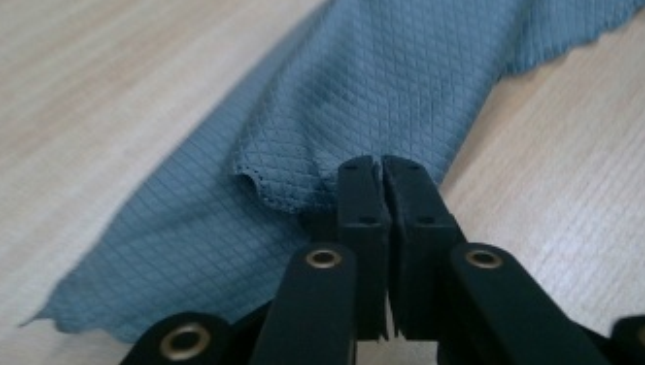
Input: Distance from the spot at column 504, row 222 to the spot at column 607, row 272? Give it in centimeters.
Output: Approximately 3.1cm.
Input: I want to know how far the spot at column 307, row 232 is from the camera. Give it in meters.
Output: Estimated at 0.098m.
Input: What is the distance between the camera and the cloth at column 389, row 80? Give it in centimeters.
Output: That's 11.6cm.
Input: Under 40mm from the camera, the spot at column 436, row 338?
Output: nope
